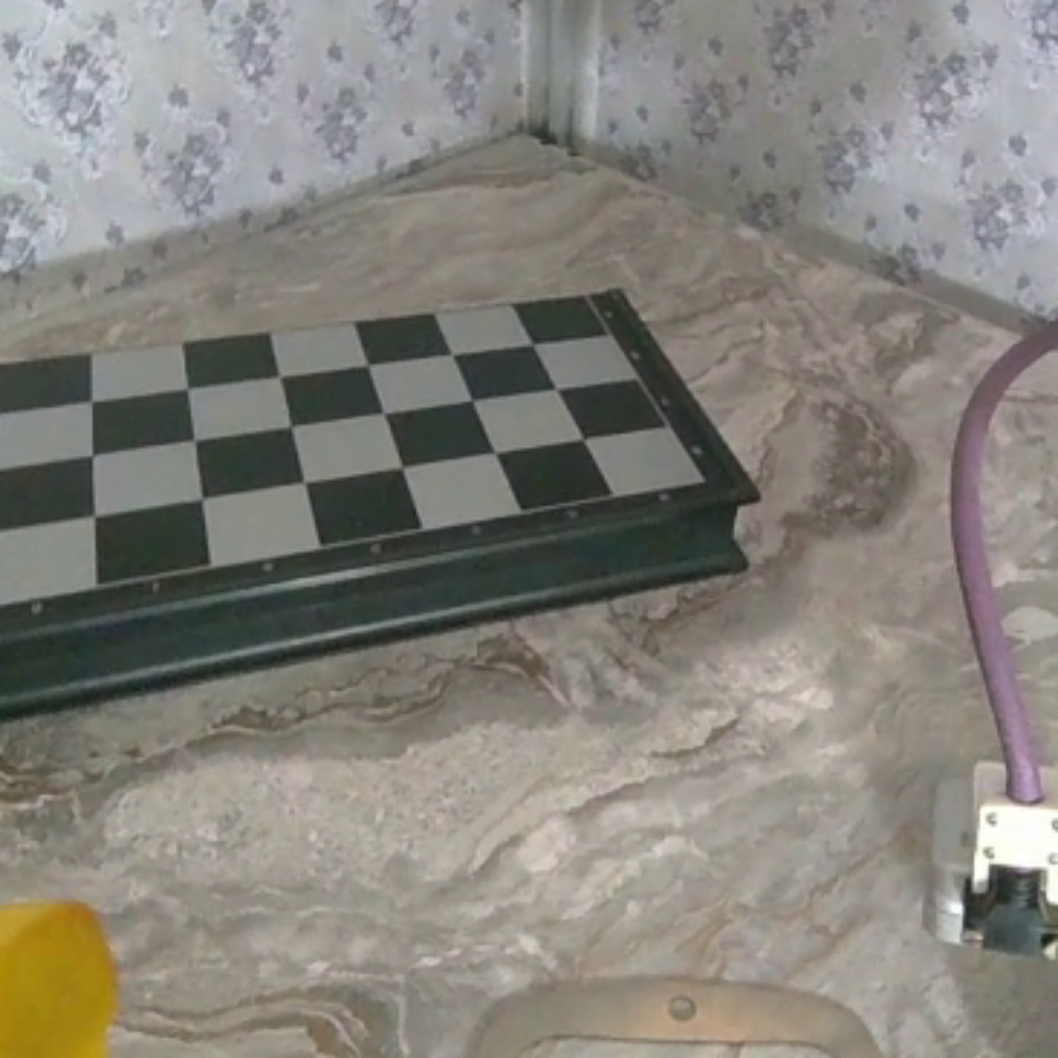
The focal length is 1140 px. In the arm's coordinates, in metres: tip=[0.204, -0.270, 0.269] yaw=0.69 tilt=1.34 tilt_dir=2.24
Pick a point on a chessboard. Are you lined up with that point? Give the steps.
Chessboard: pixel (47, 533)
Spot straight below the gripper: below the picture
Gap right in the picture ≈ -0.222 m
Gap up in the picture ≈ 0.281 m
Picture right, in the arm's axes = (cos(yaw), sin(yaw)) = (cos(0.69), sin(0.69)) = (0.771, 0.637)
Picture up, in the arm's axes = (-sin(yaw), cos(yaw)) = (-0.637, 0.771)
Move = gap right * picture right + gap up * picture up = -0.222 * (0.771, 0.637) + 0.281 * (-0.637, 0.771) = (-0.350, 0.075) m
Goal = tip + move = (0.204, -0.270) + (-0.350, 0.075) = (-0.146, -0.195) m
Distance to move = sqrt((-0.350)^2 + 0.075^2) = 0.358 m
Lined up (within 0.02 m)? 0.358 >= 0.02, so no
